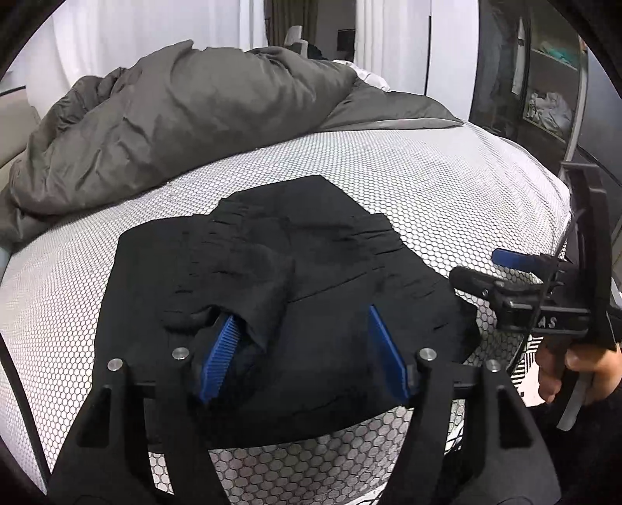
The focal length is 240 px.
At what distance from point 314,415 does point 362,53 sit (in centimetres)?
224.6

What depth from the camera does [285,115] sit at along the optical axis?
18.17 inches

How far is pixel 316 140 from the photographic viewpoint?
493 mm

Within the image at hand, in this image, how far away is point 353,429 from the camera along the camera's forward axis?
11.8 centimetres

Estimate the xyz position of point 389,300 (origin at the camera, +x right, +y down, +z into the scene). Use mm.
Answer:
(62, 38, 165)

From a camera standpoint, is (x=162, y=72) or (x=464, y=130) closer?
(x=162, y=72)

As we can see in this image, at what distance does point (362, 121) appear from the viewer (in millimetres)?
553

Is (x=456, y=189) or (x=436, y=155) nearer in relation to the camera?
(x=456, y=189)

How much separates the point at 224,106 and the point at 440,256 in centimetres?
44.3

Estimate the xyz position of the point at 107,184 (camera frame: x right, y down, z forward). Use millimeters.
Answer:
(-394, -127, 346)

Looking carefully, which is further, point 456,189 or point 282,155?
point 282,155

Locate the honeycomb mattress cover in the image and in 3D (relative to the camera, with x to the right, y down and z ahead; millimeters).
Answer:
(446,186), at (225, -98, 327)

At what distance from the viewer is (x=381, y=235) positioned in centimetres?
21.2

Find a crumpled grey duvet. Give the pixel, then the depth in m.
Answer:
(175, 128), 0.367 m

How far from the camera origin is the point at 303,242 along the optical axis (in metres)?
0.212

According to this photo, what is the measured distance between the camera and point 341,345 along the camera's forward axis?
0.464ft

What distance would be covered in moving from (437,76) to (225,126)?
2.146 meters

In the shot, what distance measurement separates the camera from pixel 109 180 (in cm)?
34.5

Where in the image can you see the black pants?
(295,256)

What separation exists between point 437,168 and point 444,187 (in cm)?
7.3
